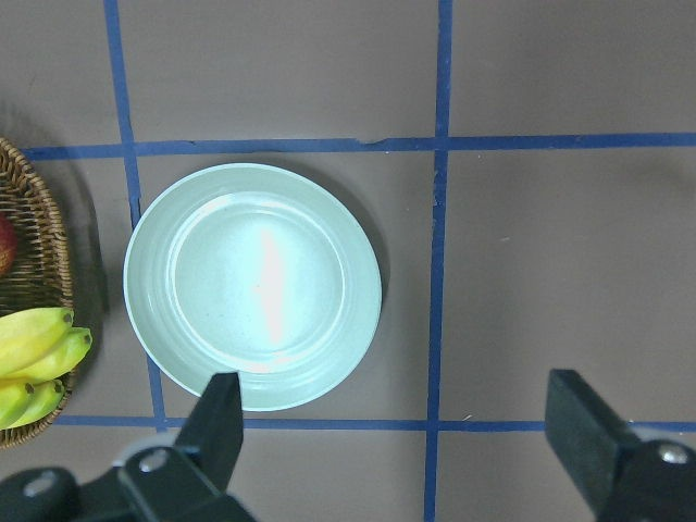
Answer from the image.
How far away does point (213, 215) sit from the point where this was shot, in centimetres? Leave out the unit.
39.4
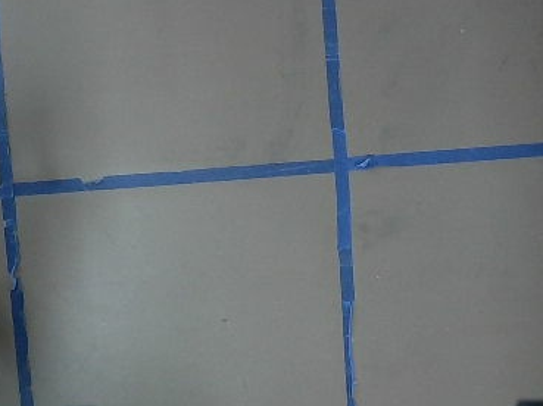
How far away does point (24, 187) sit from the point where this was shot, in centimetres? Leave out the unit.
49.2
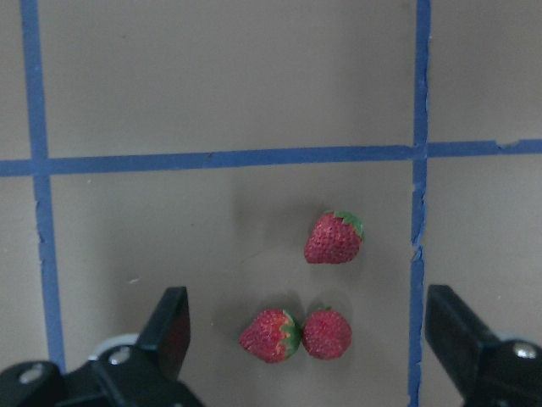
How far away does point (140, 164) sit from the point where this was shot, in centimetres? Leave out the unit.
24.3
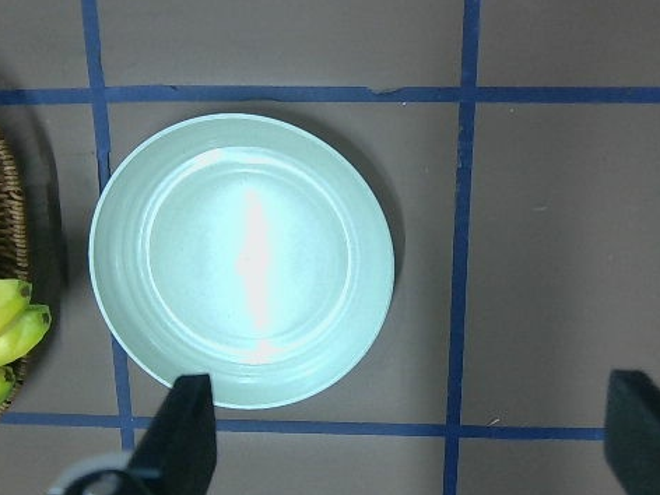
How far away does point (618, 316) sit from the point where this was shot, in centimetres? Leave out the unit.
43.9
